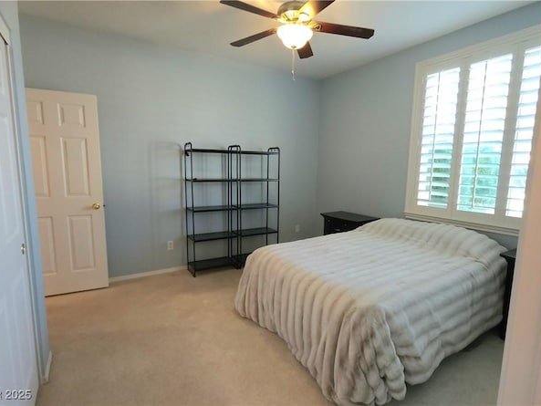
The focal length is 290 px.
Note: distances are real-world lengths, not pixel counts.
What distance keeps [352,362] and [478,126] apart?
8.19 feet

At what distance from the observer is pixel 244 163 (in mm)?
4036

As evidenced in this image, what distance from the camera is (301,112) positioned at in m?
4.42

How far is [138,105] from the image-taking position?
3.25 metres

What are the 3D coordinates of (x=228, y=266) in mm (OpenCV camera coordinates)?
(-566, 861, 3865)

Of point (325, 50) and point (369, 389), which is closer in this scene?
point (369, 389)

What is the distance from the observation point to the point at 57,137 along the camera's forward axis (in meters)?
2.78

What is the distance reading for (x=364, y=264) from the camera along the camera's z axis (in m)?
2.21

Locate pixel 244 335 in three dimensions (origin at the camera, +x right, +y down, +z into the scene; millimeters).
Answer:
(-208, 1072, 2326)

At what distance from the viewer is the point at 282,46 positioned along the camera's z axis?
327cm

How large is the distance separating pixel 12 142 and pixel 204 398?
1.80 m

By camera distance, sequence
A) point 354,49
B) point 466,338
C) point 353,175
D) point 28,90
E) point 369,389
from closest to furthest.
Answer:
1. point 369,389
2. point 466,338
3. point 28,90
4. point 354,49
5. point 353,175

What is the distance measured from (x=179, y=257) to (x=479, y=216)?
11.1ft

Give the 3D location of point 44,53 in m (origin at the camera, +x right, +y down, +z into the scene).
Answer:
(-2.19, -1.45, 2.77)

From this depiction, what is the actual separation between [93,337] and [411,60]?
4147mm

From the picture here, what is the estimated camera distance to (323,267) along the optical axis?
2.12m

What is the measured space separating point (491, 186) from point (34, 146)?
4307 millimetres

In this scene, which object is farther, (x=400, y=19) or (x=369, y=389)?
(x=400, y=19)

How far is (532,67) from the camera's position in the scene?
239 cm

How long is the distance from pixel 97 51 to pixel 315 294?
322 centimetres

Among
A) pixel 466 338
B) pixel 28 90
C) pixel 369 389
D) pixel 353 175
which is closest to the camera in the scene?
pixel 369 389

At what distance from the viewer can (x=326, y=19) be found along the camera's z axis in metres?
2.66

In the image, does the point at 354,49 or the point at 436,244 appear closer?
the point at 436,244
